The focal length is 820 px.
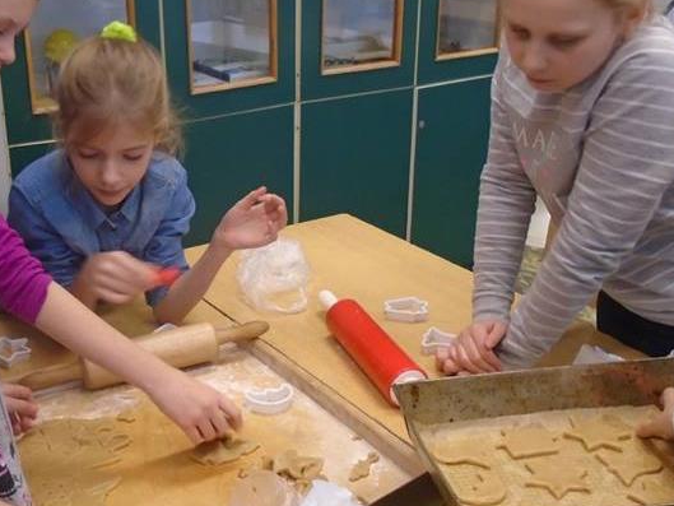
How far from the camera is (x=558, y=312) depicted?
1.06 metres

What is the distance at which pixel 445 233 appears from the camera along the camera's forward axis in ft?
9.22

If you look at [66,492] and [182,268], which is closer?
[66,492]

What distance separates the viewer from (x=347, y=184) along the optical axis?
97.4 inches

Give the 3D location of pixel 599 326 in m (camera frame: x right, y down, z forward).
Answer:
(0.39, 0.11, 1.30)

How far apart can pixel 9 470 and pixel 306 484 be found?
0.29 m

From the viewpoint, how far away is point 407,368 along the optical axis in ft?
3.28

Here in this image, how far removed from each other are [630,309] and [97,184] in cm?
77

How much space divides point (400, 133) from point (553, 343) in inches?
60.2

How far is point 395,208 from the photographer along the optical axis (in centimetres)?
264

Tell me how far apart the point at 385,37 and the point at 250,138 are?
57 centimetres

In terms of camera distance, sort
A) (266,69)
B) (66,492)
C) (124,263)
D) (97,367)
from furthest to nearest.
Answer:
(266,69) → (124,263) → (97,367) → (66,492)

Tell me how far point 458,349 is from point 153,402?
40cm

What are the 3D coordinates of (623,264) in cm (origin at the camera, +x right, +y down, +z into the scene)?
(38, 1, 115)

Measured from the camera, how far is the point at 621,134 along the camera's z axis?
0.98 m

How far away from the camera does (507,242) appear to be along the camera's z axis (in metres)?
1.21

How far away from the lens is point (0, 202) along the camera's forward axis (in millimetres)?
1816

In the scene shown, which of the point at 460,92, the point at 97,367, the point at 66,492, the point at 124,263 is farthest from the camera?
the point at 460,92

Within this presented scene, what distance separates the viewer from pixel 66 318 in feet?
2.95

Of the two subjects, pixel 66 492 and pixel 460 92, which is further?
pixel 460 92

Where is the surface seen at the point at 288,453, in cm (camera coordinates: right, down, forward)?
(-5, 21, 88)

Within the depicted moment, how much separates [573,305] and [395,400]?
0.26 meters

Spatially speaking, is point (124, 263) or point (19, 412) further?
point (124, 263)
